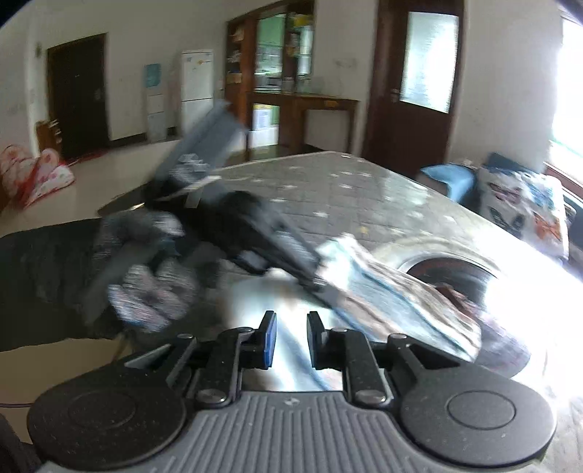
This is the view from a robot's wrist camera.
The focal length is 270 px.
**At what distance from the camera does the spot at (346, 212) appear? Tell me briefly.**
461 millimeters.

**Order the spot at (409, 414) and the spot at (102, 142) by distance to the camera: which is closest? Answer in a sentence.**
The spot at (409, 414) is closer to the camera.

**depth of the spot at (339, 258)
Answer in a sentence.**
That's 298 millimeters.

